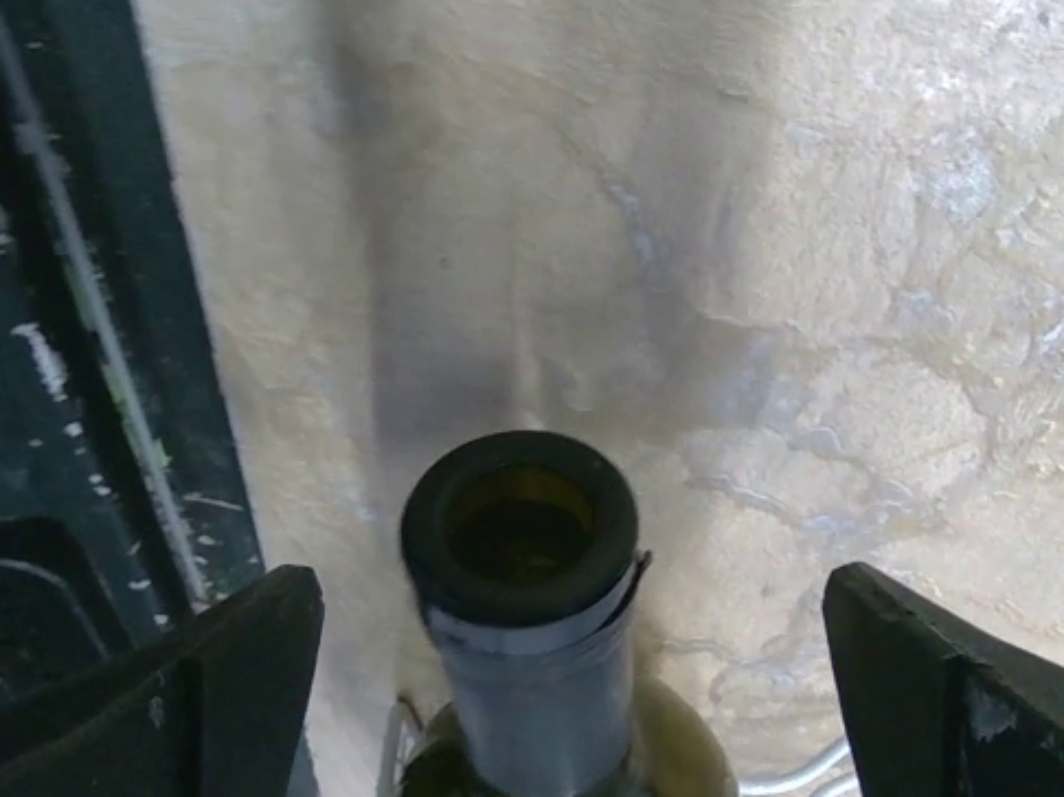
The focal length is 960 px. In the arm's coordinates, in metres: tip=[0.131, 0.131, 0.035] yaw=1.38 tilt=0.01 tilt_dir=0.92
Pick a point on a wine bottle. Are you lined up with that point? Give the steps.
Wine bottle: pixel (567, 793)
Going straight down, the gripper lands at: (571, 578)
Error right in the image ≈ -0.002 m
Error up in the image ≈ -0.024 m
Image right, in the arm's axes = (cos(yaw), sin(yaw)) = (cos(1.38), sin(1.38)) = (0.190, 0.982)
Image up, in the arm's axes = (-sin(yaw), cos(yaw)) = (-0.982, 0.190)
Move = error right × image right + error up × image up = -0.002 × (0.190, 0.982) + (-0.024) × (-0.982, 0.190) = (0.023, -0.007) m
Goal = tip + move = (0.131, 0.131) + (0.023, -0.007) = (0.154, 0.124) m
Distance to move = √(0.023² + (-0.007)²) = 0.024 m
Lined up (within 0.02 m)? 0.024 ≥ 0.02, so no
